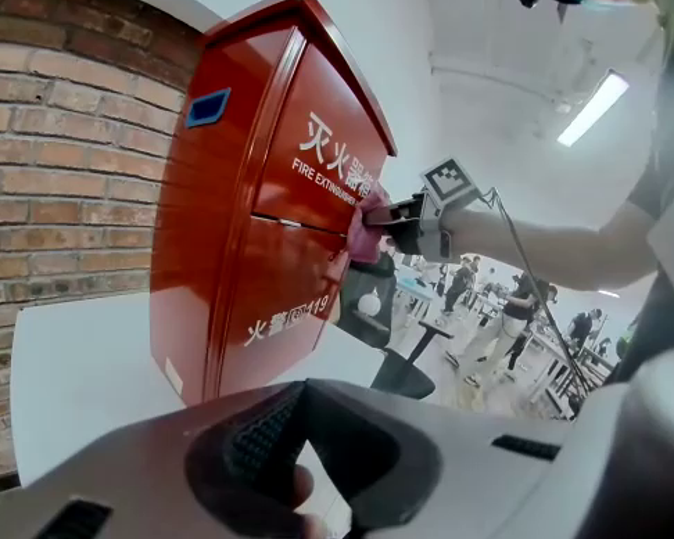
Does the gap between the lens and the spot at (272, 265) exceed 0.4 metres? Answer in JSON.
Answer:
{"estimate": false}
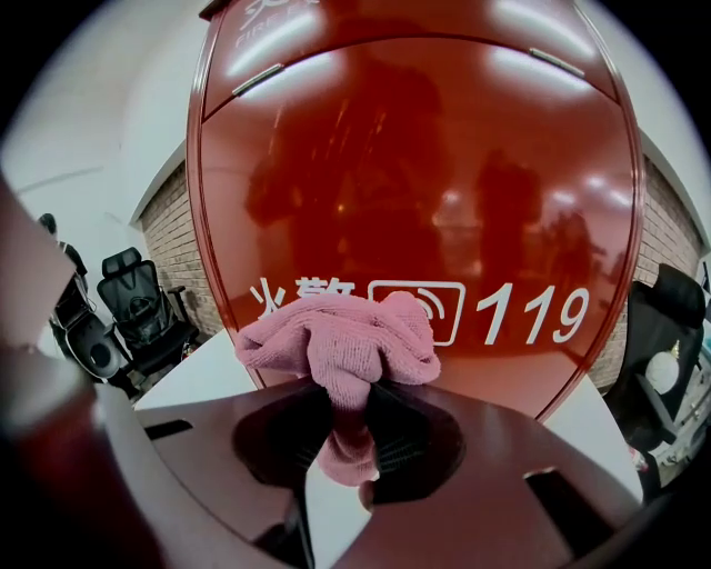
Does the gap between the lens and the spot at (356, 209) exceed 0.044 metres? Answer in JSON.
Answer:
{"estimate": true}
